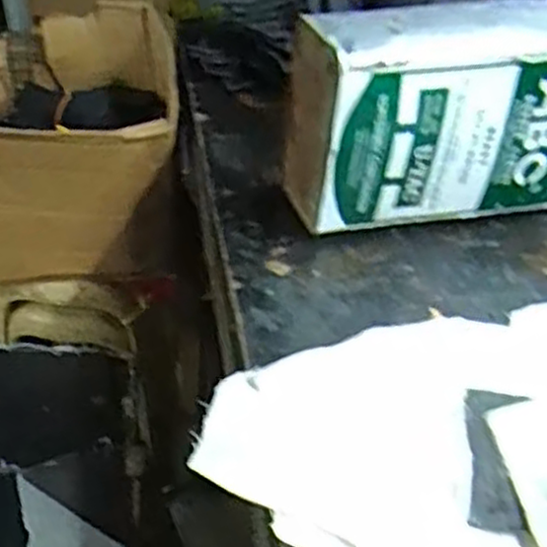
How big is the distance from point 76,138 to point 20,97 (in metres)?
0.39

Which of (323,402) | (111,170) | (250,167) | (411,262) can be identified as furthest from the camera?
(111,170)

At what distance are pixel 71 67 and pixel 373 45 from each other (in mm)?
695

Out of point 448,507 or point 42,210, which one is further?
point 42,210

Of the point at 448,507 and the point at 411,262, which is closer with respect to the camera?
the point at 448,507

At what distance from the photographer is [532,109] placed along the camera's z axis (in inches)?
25.64

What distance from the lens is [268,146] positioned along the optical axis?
0.79 m

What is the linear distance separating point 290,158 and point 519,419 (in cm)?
31.7

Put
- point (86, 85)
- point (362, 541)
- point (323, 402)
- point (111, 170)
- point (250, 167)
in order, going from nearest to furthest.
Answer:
1. point (362, 541)
2. point (323, 402)
3. point (250, 167)
4. point (111, 170)
5. point (86, 85)

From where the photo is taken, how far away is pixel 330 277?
63.7 cm

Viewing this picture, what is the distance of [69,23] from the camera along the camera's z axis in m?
1.13

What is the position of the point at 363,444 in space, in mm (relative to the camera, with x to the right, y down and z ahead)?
(56, 108, 482)

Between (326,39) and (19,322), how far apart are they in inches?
25.86

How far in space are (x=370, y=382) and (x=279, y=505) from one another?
11.0 centimetres

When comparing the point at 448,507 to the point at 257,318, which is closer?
the point at 448,507

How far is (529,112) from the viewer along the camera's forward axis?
0.65 m

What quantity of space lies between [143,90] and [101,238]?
0.34m

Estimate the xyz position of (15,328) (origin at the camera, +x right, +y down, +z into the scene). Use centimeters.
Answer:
(-37.2, 7.7, 106.8)

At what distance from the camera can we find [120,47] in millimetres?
1146

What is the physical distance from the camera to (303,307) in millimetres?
607

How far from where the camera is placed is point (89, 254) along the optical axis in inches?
37.82

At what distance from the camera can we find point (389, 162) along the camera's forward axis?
63.8 centimetres

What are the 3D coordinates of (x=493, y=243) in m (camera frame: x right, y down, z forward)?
(0.186, -0.024, 0.695)
